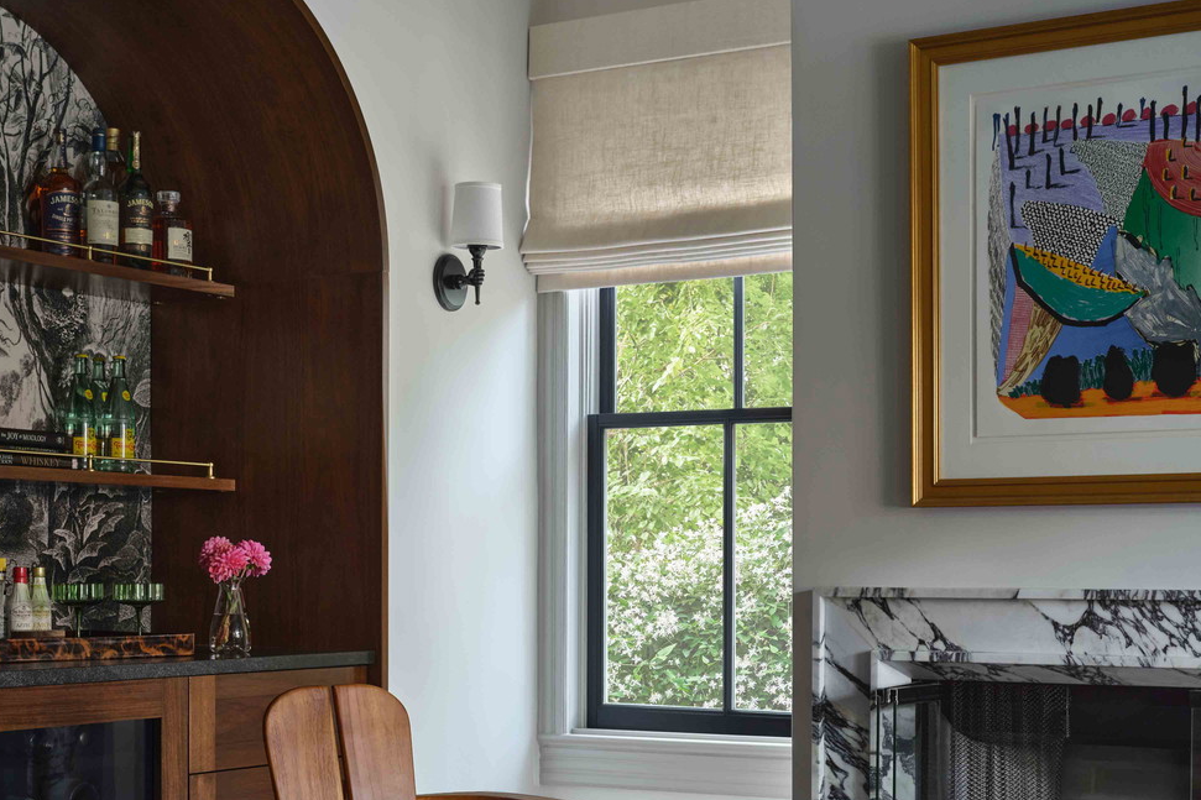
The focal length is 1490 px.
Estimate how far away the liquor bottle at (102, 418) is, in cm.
340.0
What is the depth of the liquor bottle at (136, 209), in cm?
334.4
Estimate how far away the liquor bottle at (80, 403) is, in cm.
336.5
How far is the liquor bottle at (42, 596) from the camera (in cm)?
307.2
